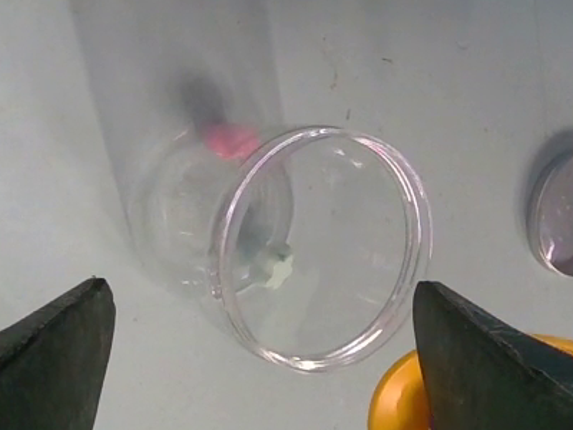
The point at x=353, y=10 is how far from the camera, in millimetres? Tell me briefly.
The distance between the lens and the point at x=353, y=10 is 313 mm.
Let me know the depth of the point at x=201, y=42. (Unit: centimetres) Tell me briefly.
The camera sees the point at x=201, y=42 at a depth of 27.5 cm.
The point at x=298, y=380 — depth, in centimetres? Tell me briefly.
From the lens, the point at x=298, y=380 is about 32.8 cm away.
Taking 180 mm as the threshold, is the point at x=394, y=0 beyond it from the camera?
Yes.
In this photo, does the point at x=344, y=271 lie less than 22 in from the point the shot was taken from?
Yes.
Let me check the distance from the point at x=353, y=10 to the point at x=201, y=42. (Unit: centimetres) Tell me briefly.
Measured in 3D, the distance from the point at x=353, y=10 to the point at x=201, y=42 is 8.5 cm.
